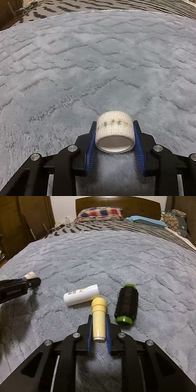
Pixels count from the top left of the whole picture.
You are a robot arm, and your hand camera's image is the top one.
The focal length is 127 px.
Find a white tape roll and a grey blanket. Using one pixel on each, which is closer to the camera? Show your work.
White tape roll: pixel (114, 131), depth ≈ 9.0 cm
Grey blanket: pixel (95, 59), depth ≈ 19.4 cm
Comparison: 9.0 < 19.4
Closer: white tape roll
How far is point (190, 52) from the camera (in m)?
0.22
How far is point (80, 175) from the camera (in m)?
0.06
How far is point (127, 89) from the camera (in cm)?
15.8
